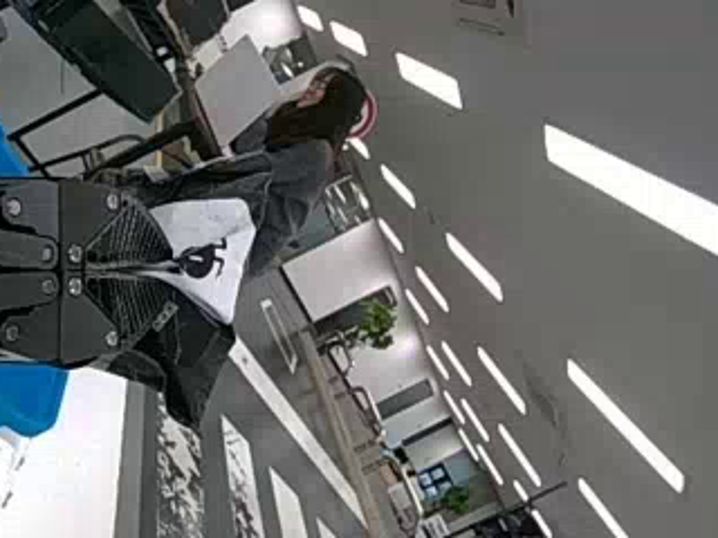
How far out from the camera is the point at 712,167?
86.10 inches

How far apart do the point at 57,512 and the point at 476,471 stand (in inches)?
337.15

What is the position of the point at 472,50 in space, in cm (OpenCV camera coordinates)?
(81.8, -159.7, 359.8)

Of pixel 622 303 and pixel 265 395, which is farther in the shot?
pixel 265 395

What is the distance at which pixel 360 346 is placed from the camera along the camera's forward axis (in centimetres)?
828.6

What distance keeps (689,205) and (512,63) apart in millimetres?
1448

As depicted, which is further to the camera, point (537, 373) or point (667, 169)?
point (537, 373)

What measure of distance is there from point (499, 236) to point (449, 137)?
3.359ft

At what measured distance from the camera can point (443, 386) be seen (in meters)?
8.349

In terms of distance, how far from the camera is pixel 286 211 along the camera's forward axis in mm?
1811

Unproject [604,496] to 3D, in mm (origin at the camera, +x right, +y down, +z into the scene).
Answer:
(2416, 2254, 4976)

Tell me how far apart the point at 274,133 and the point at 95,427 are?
143.1cm

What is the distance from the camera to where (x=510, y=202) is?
4.107 metres

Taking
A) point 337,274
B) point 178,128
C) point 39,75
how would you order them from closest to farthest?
point 178,128 → point 39,75 → point 337,274

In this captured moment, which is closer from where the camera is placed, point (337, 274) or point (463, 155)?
point (463, 155)

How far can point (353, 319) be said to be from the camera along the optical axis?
8208 millimetres

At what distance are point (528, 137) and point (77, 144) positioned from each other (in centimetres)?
294.2

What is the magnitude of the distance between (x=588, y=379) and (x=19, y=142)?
436.6cm

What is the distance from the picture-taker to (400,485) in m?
7.904

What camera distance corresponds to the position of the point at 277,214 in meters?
1.813

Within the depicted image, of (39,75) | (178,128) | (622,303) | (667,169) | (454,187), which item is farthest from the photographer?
(454,187)

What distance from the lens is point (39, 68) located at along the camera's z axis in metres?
2.870

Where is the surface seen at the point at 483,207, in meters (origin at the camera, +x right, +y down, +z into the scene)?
(1.150, -0.577, 4.638)
